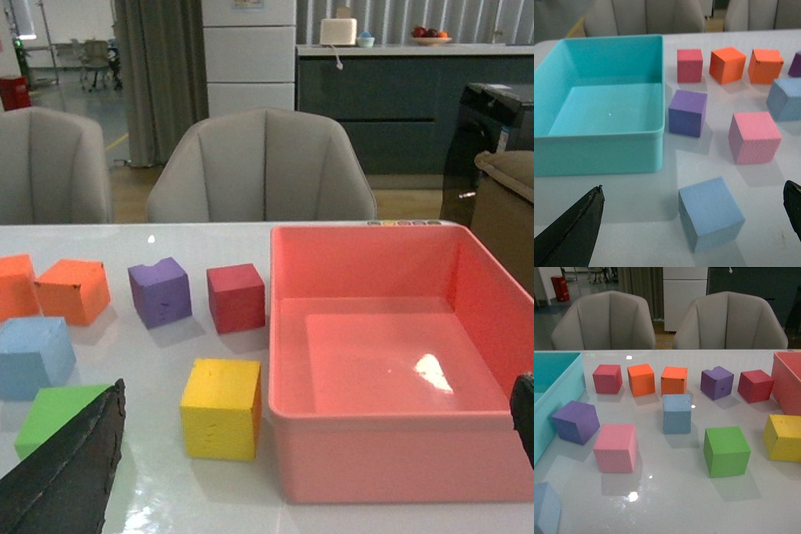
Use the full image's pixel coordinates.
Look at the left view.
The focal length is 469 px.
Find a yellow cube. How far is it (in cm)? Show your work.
Location: (222, 406)
Edge pixels: (218, 459), (223, 359)
Apparent size = sqrt((223 - 218)^2 + (459 - 359)^2) = 100 px
True size: about 8.5 cm
Distance from the camera = focal length * true size / apparent size = 469 * 8.5 / 100 = 39.9 cm
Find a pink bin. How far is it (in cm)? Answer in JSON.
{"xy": [419, 358], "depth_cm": 51.7}
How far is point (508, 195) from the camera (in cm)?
147.1
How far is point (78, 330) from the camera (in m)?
0.583
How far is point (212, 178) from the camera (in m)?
1.040
